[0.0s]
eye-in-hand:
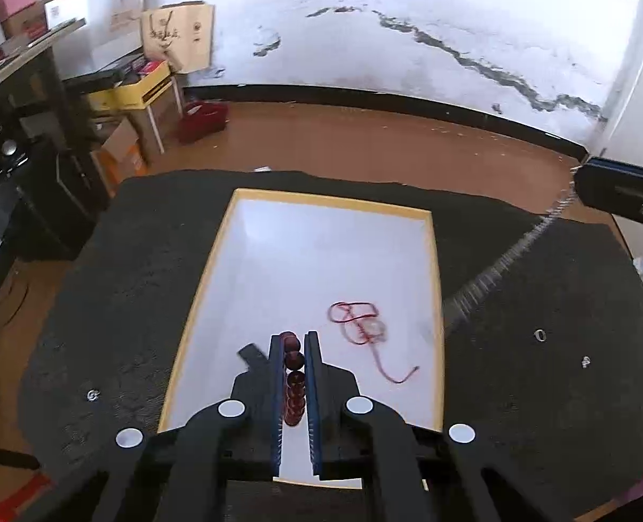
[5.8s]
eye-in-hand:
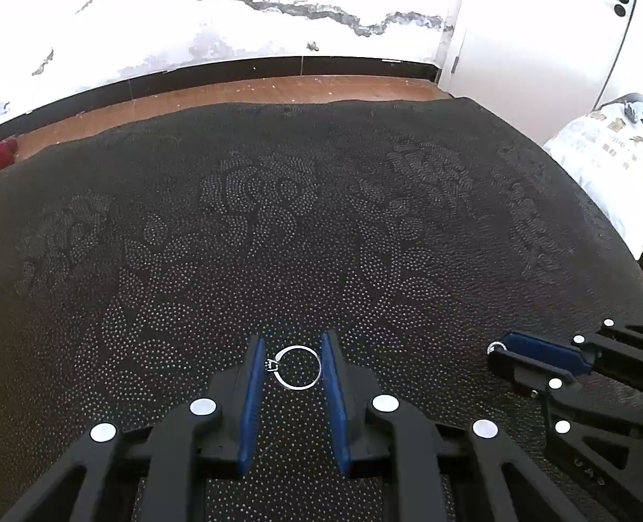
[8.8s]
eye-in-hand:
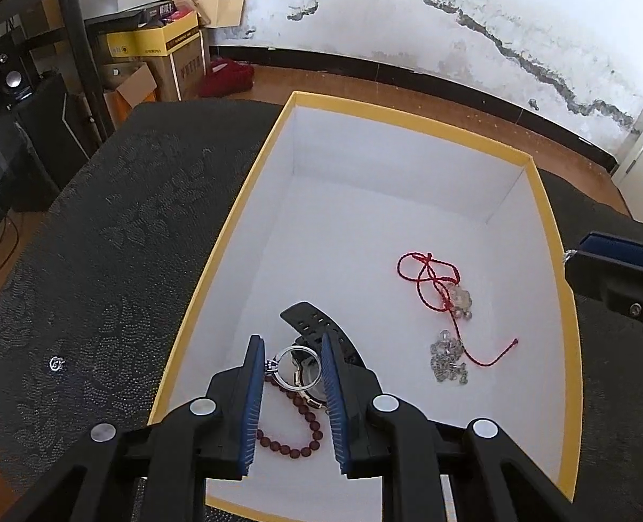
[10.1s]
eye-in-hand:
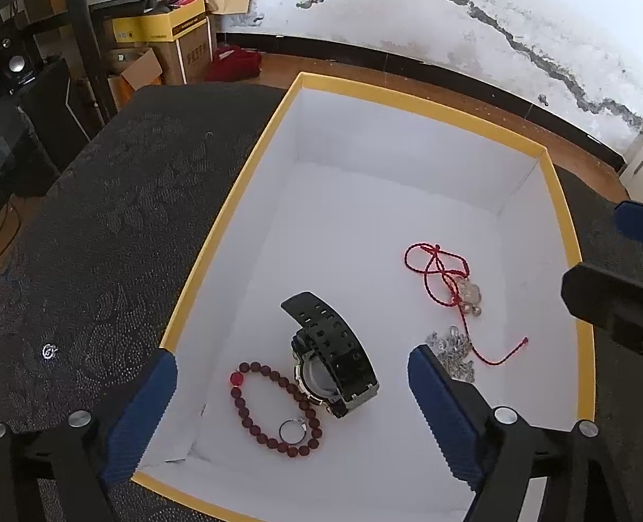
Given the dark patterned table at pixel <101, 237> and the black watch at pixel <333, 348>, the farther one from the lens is the dark patterned table.
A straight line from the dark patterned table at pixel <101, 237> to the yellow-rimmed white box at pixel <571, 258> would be 407 mm long.
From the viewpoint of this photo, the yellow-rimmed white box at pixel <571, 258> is 192 mm away.
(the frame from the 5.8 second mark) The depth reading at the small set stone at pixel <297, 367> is 163 mm.
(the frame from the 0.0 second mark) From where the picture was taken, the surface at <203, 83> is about 1452 mm away.
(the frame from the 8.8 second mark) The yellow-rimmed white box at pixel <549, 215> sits 223 mm from the camera.
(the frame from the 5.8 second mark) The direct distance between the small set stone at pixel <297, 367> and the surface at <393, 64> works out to 1755 mm.
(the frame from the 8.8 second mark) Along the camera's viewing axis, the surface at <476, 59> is 1203 mm out.
